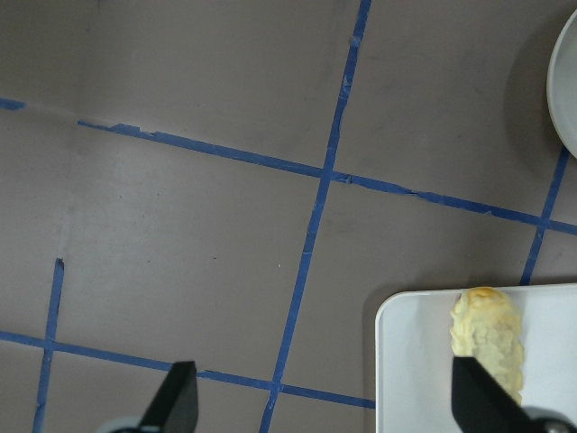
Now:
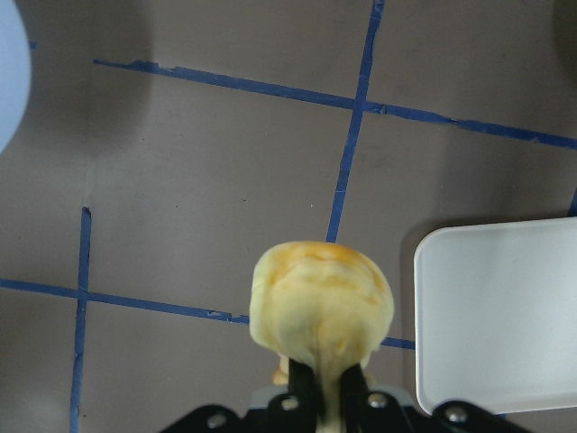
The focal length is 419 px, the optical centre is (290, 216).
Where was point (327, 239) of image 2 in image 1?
[293, 298]
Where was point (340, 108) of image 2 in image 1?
[309, 176]
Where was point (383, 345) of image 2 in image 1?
[343, 403]
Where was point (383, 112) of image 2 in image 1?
[349, 182]
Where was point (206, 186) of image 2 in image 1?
[179, 243]
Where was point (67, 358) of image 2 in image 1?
[28, 408]
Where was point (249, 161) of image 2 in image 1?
[221, 221]
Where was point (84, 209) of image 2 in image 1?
[57, 261]
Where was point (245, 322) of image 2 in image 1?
[211, 377]
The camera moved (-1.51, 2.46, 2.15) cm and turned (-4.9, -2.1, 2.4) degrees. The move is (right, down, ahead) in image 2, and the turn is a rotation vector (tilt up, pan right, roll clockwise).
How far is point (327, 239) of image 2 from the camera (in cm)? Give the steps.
Match in image 1: (293, 298)
Lens distortion: small
Without the rotation = (293, 298) rotated by (4.9, 2.1, -2.4) degrees = (311, 261)
Shift in y = 261 - 239 = 22 px
Pixels from centre = 261 - 216 = 45 px
Depth = (focal length * move down - pixels from centre * move ahead) / shift = (419 * 2.46 - 45 * 2.15) / 22 = (1030.74 - 96.75) / 22 = 933.99 / 22 = 42.5 cm
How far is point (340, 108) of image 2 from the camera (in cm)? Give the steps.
Match in image 1: (309, 176)
Lens distortion: small
Without the rotation = (309, 176) rotated by (4.9, 2.1, -2.4) degrees = (322, 138)
Shift in y = 138 - 108 = 30 px
Pixels from centre = 138 - 216 = -78 px
Depth = (focal length * move down - pixels from centre * move ahead) / shift = (419 * 2.46 - (-78) * 2.15) / 30 = (1030.74 - (-167.7)) / 30 = 1198.44 / 30 = 39.9 cm
